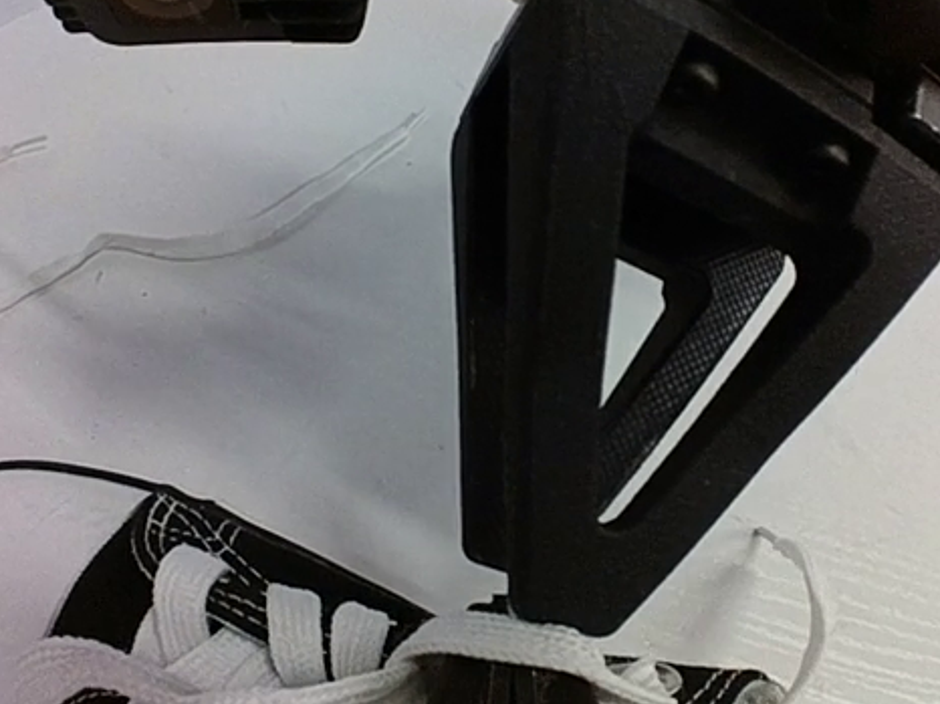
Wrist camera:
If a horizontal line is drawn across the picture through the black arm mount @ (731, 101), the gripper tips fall below it.
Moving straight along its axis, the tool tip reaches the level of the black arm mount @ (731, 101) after 0.6 inches.
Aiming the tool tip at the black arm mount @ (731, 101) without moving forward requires 1.0 inches right and 2.9 inches up.
